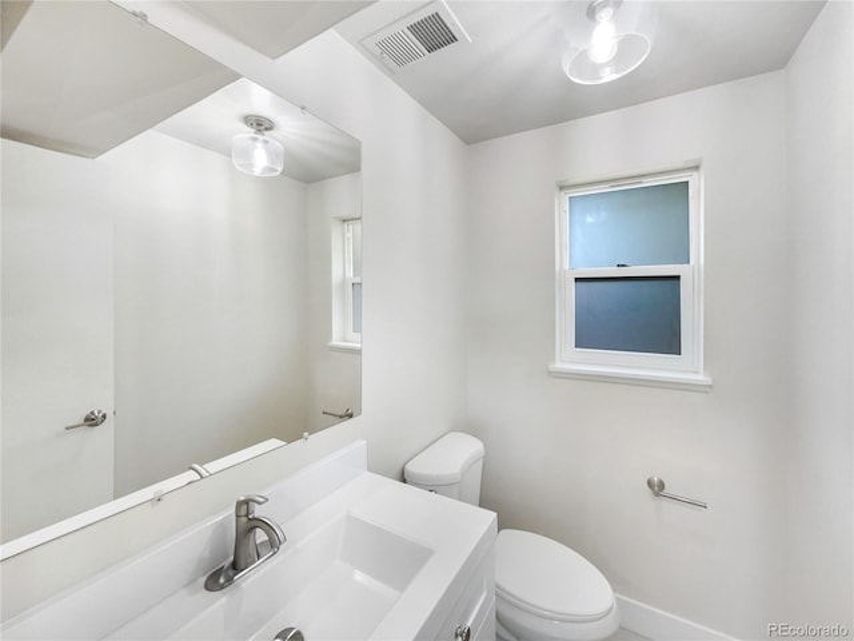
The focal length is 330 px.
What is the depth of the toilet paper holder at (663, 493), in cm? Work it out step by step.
Opposite edges: (648, 478), (706, 509)
Actual size ≈ 29.7 cm
Size in the image = √((706 − 648)² + (509 − 478)²) = 66 px
Distance = focal length × actual size / size in the image = 330 × 29.7 / 66 = 148.5 cm
